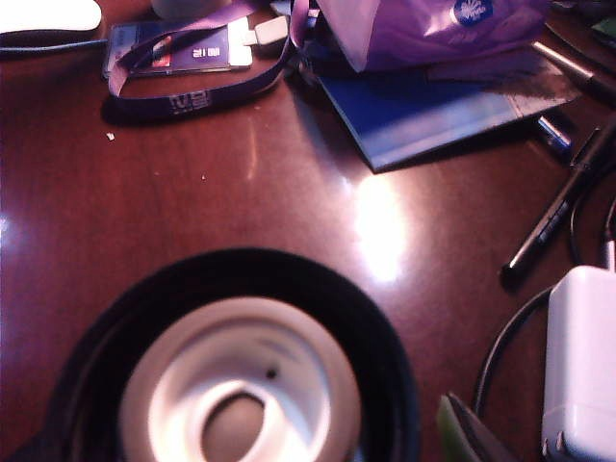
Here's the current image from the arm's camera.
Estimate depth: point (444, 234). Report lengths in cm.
It's 23.2 cm away.
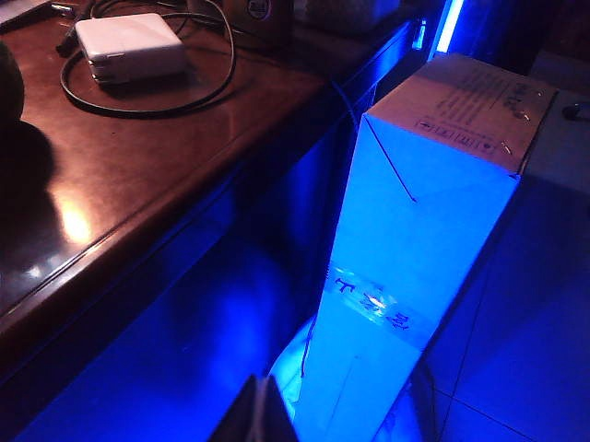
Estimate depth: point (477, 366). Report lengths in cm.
It's 109.0 cm away.
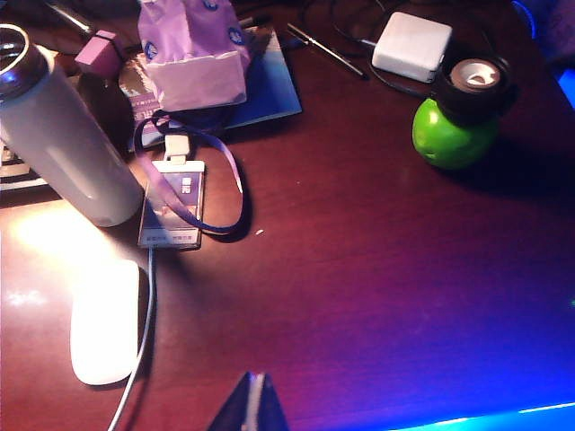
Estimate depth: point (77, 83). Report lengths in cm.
It's 46.4 cm away.
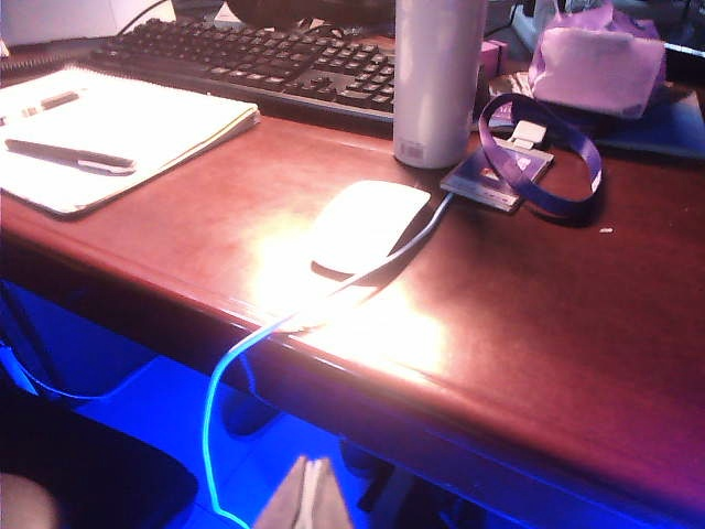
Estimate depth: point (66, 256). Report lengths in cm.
It's 33.5 cm away.
